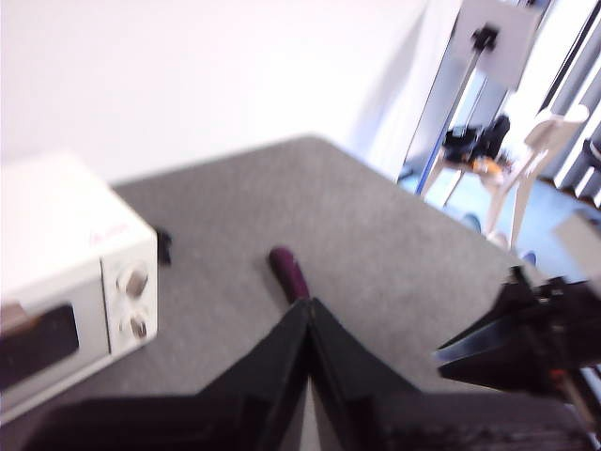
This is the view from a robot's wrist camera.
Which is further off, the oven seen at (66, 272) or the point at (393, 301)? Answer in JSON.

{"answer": "point at (393, 301)"}

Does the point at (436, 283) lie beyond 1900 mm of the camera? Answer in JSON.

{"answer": false}

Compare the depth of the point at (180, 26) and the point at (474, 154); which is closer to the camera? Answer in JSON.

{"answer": "point at (180, 26)"}

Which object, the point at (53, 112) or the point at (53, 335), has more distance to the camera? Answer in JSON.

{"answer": "point at (53, 112)"}

